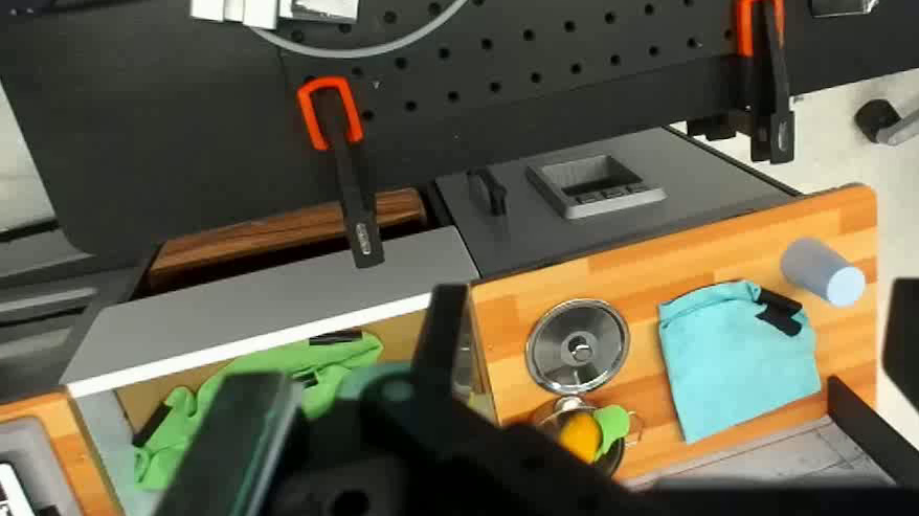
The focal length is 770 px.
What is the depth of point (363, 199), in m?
0.444
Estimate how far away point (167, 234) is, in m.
0.456
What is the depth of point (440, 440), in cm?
9.9
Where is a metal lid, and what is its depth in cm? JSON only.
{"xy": [578, 338], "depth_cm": 70.6}
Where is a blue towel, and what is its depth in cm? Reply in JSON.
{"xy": [741, 367], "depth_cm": 76.0}
